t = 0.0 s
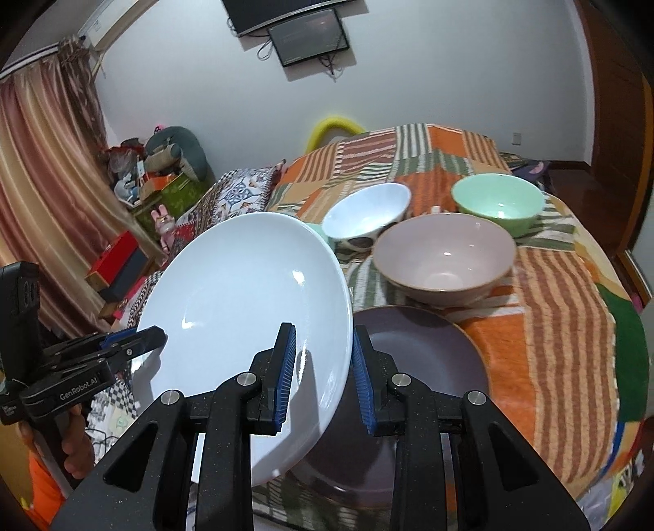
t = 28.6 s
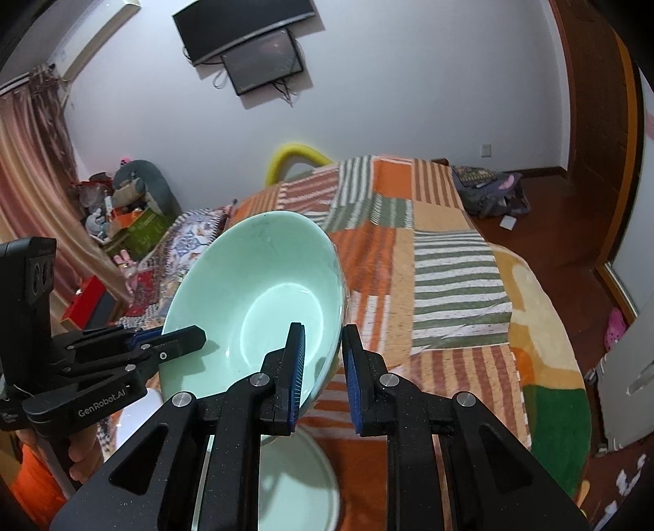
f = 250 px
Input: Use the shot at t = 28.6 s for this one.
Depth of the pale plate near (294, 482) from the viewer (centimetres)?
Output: 18.1 centimeters.
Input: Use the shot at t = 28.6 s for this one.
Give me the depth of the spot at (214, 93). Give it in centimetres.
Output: 112.1 centimeters.
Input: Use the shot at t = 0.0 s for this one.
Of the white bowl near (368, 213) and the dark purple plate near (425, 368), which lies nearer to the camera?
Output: The dark purple plate.
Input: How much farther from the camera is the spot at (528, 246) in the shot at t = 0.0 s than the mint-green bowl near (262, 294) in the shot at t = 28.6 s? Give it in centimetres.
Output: 4.1 centimeters.
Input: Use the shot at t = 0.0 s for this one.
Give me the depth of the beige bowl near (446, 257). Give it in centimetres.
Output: 28.2 centimeters.
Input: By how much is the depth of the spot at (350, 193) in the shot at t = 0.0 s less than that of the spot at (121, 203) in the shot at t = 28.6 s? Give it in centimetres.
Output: 78.4 centimeters.
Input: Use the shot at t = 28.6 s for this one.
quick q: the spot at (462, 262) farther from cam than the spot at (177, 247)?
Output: No.
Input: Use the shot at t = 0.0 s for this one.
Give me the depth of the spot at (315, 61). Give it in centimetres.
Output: 107.9 centimeters.
